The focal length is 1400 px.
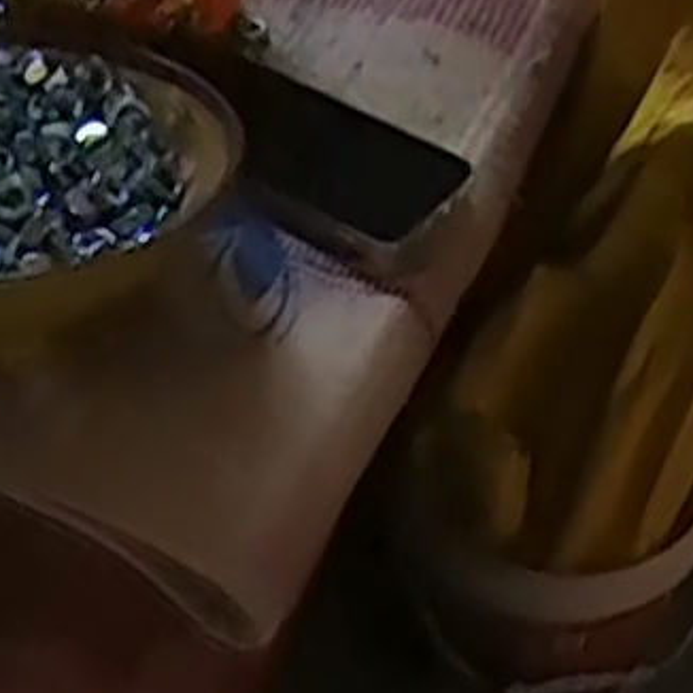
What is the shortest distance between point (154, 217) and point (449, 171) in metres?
0.151

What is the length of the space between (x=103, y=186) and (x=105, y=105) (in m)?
0.049

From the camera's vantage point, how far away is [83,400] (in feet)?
1.608

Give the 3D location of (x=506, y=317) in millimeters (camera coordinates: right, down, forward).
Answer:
(92, -16, 797)

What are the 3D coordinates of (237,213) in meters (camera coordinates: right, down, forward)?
(-0.043, -0.052, 0.557)

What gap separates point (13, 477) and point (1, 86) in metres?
0.166

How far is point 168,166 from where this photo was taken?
532 mm

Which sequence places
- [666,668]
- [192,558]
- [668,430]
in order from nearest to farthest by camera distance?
[192,558] → [668,430] → [666,668]

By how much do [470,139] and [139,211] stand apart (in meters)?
0.183

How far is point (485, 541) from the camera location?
84.4 centimetres

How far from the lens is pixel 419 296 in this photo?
55.4cm

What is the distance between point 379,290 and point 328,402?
0.069 meters

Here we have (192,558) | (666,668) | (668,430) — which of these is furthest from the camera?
(666,668)

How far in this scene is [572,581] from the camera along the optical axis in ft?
2.751

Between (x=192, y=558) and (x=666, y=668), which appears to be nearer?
(x=192, y=558)

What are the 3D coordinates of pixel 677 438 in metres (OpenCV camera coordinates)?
(0.194, 0.054, 0.812)

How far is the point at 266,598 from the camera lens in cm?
45.5

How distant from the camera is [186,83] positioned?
0.551 metres

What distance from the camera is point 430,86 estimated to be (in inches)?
25.89

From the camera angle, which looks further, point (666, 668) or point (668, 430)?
point (666, 668)

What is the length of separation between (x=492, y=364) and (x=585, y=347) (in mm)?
55

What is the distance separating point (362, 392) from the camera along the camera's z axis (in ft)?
1.665
